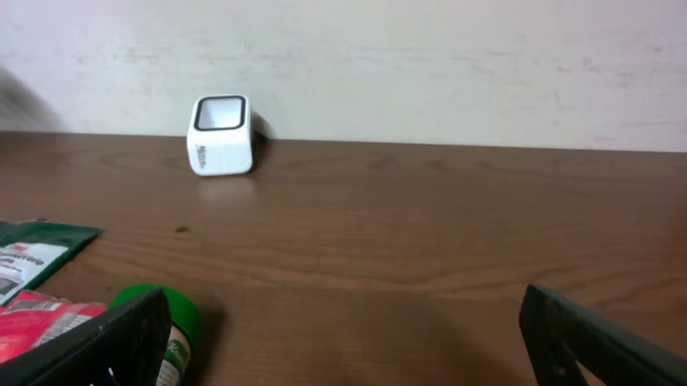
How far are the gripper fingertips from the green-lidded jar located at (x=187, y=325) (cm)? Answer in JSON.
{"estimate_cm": 18.3}
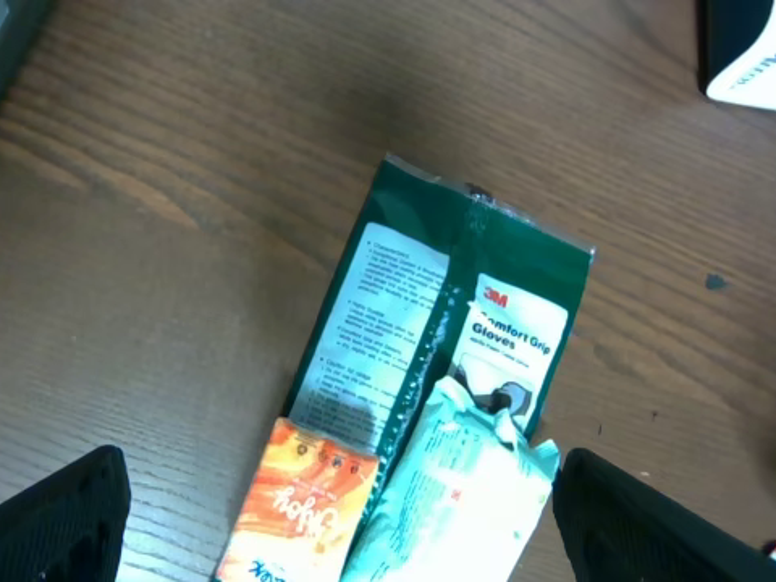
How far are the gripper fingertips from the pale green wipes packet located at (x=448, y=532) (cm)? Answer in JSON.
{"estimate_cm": 17.7}
